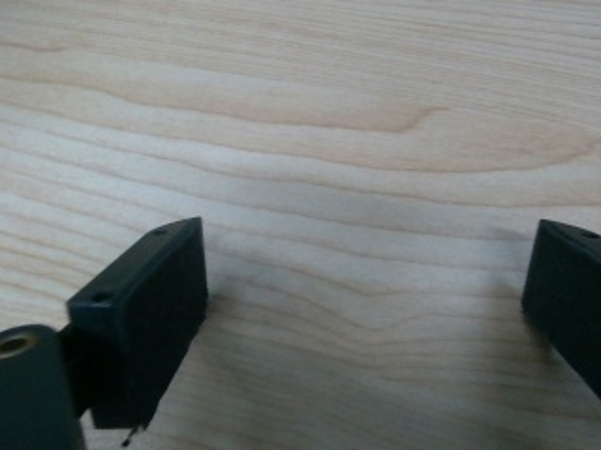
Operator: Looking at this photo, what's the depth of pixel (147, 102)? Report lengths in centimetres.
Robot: 13.7 cm
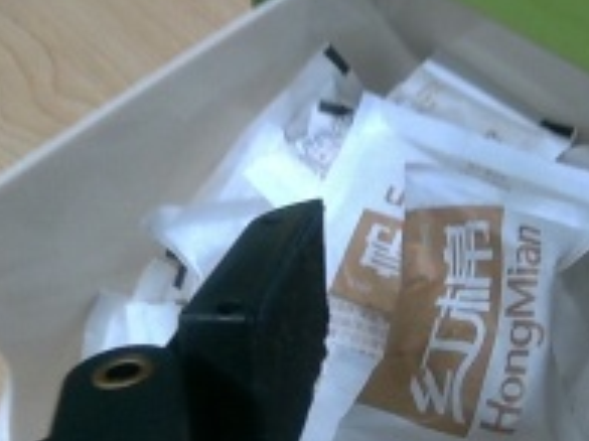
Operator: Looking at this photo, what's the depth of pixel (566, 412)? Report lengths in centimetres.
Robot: 11.4 cm
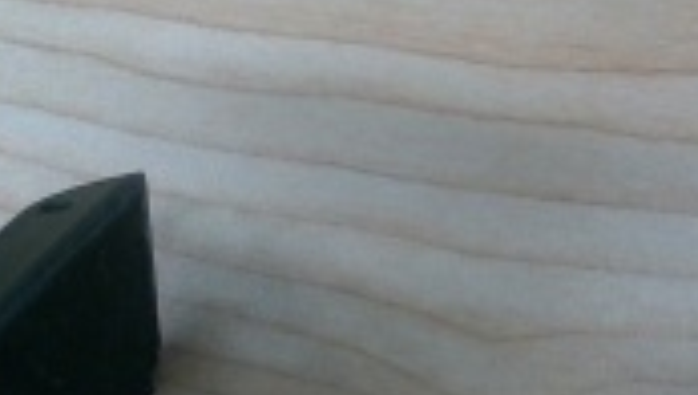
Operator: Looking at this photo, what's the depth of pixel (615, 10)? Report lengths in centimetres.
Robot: 12.3 cm
